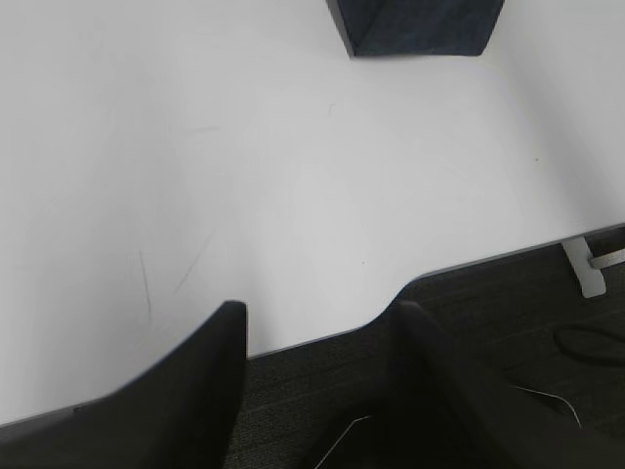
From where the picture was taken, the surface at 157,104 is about 39.7 cm away.
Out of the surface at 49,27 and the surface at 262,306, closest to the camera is the surface at 262,306.
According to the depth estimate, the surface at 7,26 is 40.4 cm from the camera.
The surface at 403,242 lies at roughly 36.8 cm from the camera.
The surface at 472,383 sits 8.1 cm from the camera.
